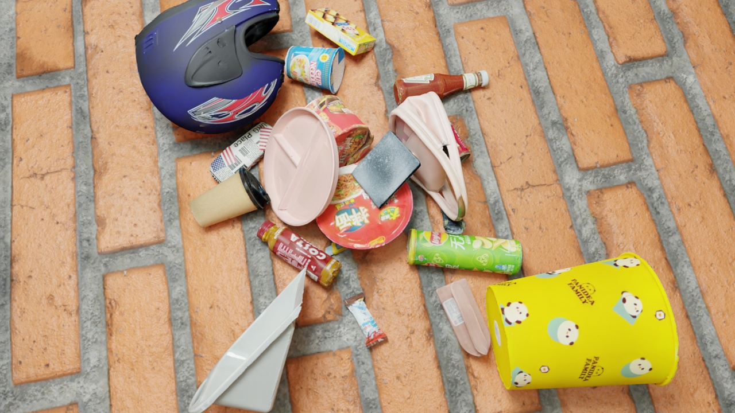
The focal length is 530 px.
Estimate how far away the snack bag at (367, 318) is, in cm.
101.4
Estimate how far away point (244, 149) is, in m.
1.081
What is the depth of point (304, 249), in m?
1.006
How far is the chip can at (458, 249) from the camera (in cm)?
102.9
